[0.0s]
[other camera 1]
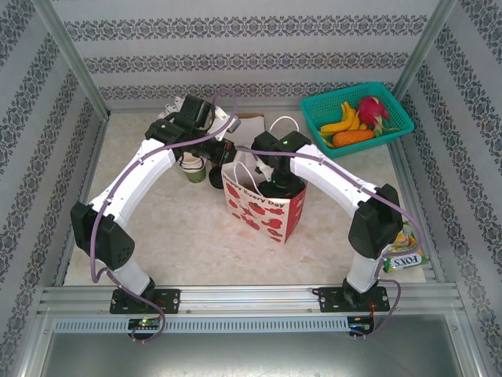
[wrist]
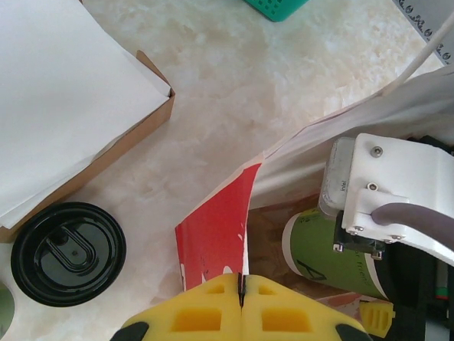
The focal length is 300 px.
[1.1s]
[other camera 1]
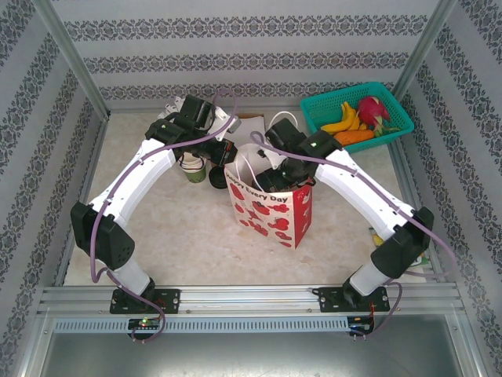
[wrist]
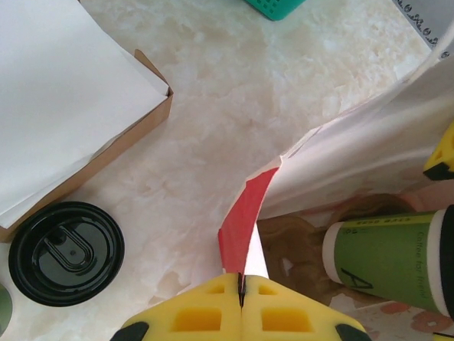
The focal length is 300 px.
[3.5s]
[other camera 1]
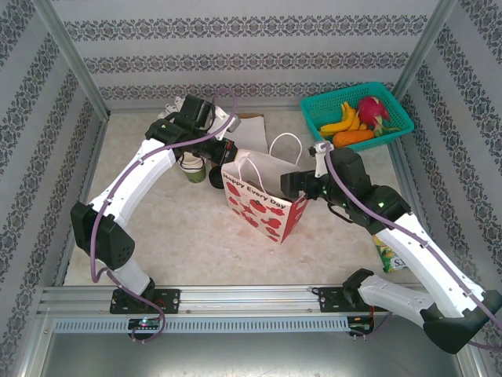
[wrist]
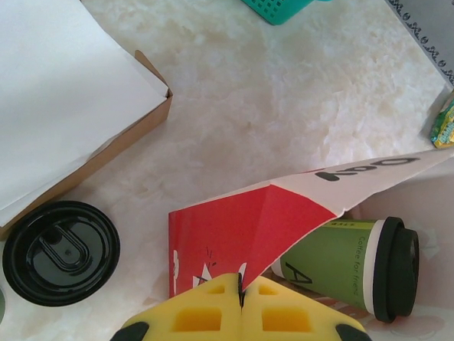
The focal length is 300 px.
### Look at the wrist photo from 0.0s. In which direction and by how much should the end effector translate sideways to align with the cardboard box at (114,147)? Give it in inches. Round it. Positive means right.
-5

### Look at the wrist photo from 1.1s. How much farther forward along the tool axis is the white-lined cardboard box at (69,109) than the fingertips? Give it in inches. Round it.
8

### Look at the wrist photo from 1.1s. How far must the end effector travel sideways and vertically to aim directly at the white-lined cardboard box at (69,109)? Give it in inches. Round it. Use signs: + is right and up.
-6, 0

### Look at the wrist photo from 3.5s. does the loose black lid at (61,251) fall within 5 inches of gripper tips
No

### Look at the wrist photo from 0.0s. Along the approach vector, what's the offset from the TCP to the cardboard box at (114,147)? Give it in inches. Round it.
8

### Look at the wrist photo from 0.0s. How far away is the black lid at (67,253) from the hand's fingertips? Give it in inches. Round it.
9

